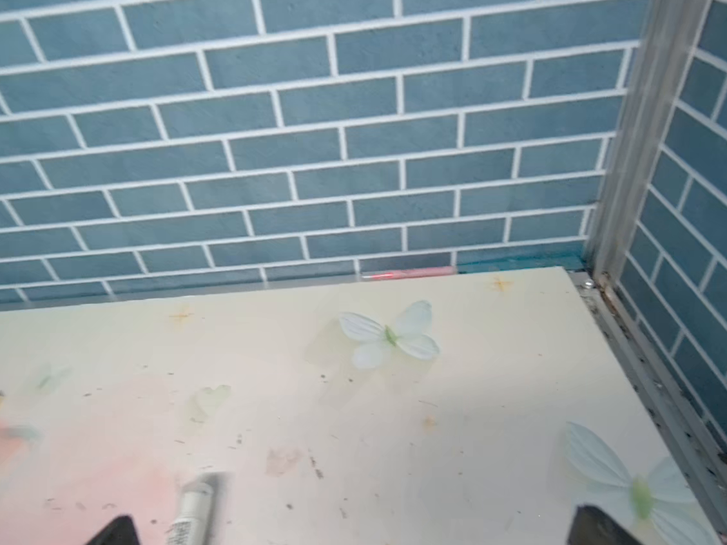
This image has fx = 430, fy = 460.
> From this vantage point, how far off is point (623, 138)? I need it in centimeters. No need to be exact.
~45 cm.
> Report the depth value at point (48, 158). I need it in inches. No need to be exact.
~19 in.
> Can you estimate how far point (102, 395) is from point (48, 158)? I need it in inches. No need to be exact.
~10 in.
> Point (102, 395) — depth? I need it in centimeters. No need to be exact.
~43 cm.
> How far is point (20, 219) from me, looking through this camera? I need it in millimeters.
~522 mm.
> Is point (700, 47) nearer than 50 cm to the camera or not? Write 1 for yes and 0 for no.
1
